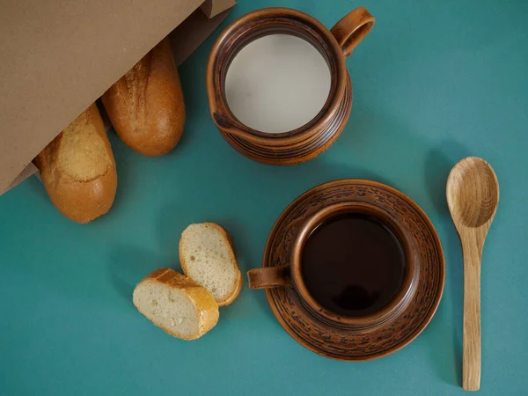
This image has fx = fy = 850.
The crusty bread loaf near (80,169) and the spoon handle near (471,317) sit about 36.5 cm from each other.
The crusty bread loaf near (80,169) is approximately 6.9 cm in width.
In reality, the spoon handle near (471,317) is 1.4 cm wide.
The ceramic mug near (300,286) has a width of 9.1 cm.
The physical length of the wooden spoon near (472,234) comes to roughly 20.2 cm.
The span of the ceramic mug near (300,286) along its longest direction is 12.8 cm.
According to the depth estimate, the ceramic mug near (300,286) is 63.1 cm from the camera.
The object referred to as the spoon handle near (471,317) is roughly 12.7 cm long.
